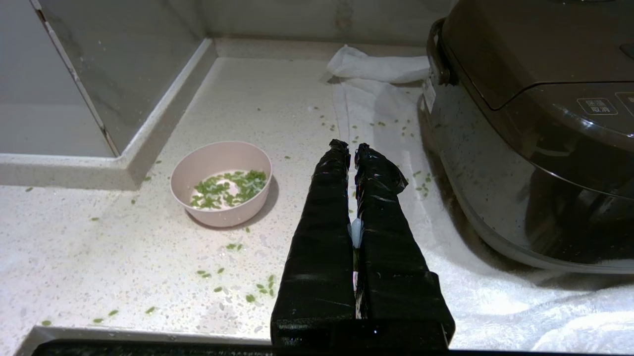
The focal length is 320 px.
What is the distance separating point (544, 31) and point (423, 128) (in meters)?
0.241

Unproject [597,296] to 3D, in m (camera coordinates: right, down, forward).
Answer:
(0.280, 0.113, 0.327)

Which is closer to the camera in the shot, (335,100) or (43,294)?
(43,294)

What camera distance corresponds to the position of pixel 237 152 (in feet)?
1.411

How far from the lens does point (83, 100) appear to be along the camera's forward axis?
0.346 meters

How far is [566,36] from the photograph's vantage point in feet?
0.938

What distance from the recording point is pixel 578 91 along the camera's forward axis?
0.237 metres

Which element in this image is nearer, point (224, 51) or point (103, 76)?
point (103, 76)

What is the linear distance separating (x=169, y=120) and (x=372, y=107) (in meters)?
0.340

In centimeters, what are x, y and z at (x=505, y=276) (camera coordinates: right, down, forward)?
(19.8, 9.7, 34.5)

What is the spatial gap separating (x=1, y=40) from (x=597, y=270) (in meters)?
0.594

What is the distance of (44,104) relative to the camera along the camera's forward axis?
35.0 centimetres

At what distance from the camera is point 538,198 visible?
0.262 m

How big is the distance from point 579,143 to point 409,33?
553 millimetres

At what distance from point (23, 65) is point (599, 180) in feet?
1.688

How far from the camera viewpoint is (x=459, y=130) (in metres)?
0.354

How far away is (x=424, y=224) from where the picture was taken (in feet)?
1.278

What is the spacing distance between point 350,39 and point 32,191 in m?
0.619

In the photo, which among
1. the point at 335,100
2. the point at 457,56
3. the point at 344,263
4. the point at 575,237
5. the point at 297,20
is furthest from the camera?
the point at 297,20

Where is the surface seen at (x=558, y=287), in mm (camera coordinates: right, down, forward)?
(249, 107, 336)

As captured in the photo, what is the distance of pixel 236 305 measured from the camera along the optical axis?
0.321 meters

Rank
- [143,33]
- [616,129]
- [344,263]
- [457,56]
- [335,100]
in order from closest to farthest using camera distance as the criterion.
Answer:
[344,263]
[616,129]
[457,56]
[143,33]
[335,100]

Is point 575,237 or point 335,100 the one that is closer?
point 575,237
